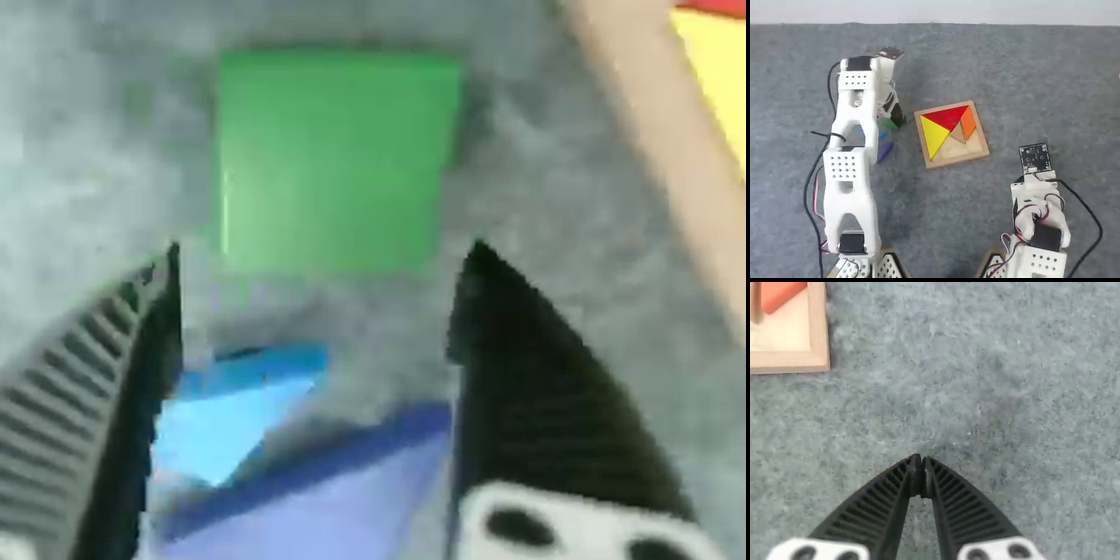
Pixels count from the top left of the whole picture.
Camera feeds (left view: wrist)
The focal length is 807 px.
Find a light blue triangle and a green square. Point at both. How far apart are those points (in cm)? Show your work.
Light blue triangle: pixel (234, 410), depth ~ 14.3 cm
Green square: pixel (337, 159), depth ~ 12.4 cm
Offset in the image plane ~ 4.7 cm
Depth offset = 14.3 - 12.4 = 1.9 cm
Distance = sqrt(offset in the image plane**2 + depth offset**2) = sqrt(4.7**2 + 1.9**2) = 5.1 cm
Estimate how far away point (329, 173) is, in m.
0.13
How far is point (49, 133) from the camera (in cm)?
13.0
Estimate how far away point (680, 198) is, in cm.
12.8
